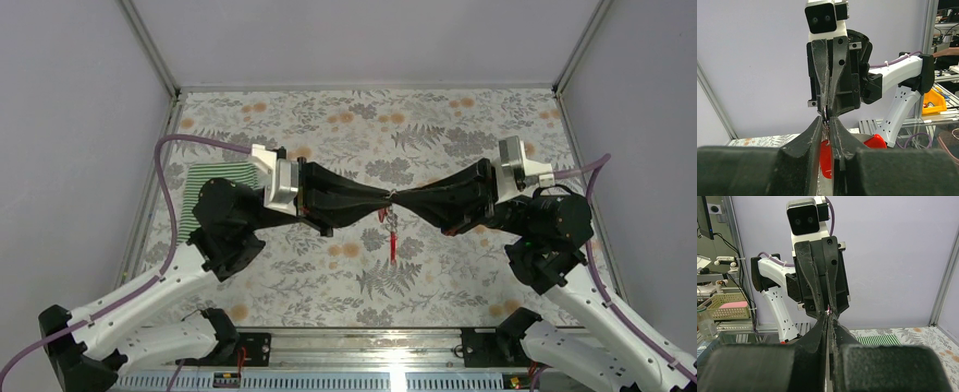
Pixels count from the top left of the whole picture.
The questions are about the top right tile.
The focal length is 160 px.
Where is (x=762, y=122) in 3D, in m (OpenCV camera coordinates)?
(-0.370, 0.126, 0.884)

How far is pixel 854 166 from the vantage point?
3.5 cm

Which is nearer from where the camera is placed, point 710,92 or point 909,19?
point 909,19

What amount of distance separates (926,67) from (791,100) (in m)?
0.601

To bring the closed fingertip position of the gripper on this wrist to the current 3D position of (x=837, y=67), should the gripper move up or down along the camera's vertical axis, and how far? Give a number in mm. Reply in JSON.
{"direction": "up", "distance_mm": 58}

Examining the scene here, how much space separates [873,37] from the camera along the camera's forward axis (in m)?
0.653

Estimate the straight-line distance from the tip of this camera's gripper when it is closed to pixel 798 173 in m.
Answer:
0.101

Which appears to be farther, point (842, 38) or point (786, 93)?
point (786, 93)

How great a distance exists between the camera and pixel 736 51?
70.6 cm

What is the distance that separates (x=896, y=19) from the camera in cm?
62.0

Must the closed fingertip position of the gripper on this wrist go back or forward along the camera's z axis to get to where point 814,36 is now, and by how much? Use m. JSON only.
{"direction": "forward", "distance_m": 0.083}

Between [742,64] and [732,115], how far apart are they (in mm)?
312

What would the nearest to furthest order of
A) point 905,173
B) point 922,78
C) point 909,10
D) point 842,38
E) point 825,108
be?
point 905,173 < point 825,108 < point 842,38 < point 922,78 < point 909,10

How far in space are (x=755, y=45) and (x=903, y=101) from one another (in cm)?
63.9

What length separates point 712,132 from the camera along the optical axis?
0.799 metres

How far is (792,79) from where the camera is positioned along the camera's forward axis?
76.2 cm

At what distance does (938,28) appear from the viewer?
0.795 m

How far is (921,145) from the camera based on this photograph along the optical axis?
65.9 cm

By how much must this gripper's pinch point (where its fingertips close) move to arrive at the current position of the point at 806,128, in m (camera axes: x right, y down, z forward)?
(-0.124, 0.137, 0.742)

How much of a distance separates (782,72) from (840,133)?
70.2 cm

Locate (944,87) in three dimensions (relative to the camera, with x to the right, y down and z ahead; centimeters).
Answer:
(88.5, -9.6, 120.1)

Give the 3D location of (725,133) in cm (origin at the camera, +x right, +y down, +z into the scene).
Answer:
(-58.1, 18.7, 88.7)

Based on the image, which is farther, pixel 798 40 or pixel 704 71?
pixel 704 71

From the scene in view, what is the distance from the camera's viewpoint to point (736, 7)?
626 mm

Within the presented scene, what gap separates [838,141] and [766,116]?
0.853m

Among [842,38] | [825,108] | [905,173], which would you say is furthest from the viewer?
[842,38]

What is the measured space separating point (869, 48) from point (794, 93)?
54.4 centimetres
